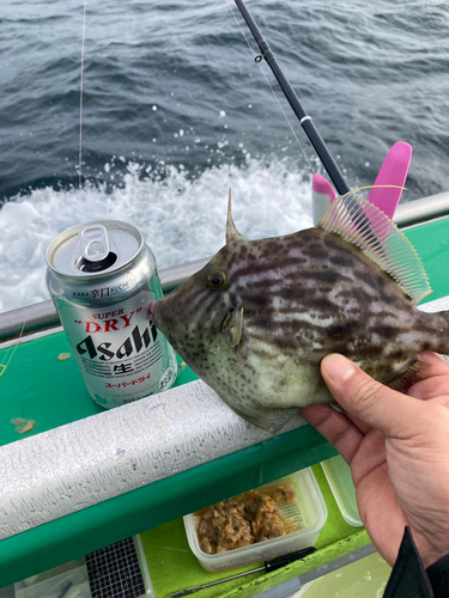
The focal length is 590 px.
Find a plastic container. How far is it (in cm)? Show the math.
Position in the image: (274, 545)
Endpoints: (201, 565), (323, 501)
Apparent size = √((323 − 201)² + (565 − 501)²) = 138 px
Real size ≈ 10.5 cm
Depth = focal length × real size ÷ apparent size = 590 × 10.5 ÷ 138 = 44.9 cm
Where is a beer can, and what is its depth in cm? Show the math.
Position in the image: (110, 311)
Endpoints: (86, 223), (134, 400)
Apparent size = √((134 − 86)² + (400 − 223)²) = 183 px
Real size ≈ 10.6 cm
Depth = focal length × real size ÷ apparent size = 590 × 10.6 ÷ 183 = 34.2 cm
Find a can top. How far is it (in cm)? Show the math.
Position in the image: (93, 248)
Endpoints: (46, 258), (143, 238)
Apparent size = √((143 − 46)² + (258 − 238)²) = 99 px
Real size ≈ 5.7 cm
Depth = focal length × real size ÷ apparent size = 590 × 5.7 ÷ 99 = 34.0 cm
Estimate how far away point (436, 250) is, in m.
0.527
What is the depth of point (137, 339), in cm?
34.3
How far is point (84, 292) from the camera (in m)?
0.318
